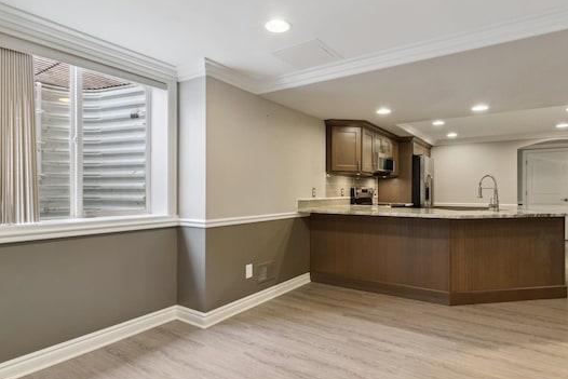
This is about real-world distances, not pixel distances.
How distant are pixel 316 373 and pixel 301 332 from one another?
66cm

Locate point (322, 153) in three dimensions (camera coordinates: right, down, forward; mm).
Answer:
(543, -500, 4860)

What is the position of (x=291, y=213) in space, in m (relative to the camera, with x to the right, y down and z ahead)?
(0.09, 0.29, 4.18)

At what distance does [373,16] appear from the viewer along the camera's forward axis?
2.23 m

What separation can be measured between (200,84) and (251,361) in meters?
2.31

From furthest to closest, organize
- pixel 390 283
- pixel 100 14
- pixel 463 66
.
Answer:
pixel 390 283
pixel 463 66
pixel 100 14

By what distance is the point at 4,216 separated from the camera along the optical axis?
223cm

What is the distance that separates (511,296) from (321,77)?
3013mm

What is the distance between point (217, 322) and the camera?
10.3 feet

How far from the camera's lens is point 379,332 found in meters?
2.88

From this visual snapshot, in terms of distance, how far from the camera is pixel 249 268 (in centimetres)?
358

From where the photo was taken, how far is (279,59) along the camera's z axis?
2.95 metres

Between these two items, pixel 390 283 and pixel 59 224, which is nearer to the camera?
pixel 59 224

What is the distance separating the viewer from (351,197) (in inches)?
222

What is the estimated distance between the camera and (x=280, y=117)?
4034 millimetres

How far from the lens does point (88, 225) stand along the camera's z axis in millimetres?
2612

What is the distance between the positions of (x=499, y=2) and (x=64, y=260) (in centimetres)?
330

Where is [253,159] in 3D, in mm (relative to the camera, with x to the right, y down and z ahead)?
(-316, -314, 3616)

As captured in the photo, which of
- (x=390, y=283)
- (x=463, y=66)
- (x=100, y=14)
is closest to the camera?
(x=100, y=14)

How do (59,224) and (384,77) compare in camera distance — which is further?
(384,77)

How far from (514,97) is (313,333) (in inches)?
126

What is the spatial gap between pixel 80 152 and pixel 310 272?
9.75 feet
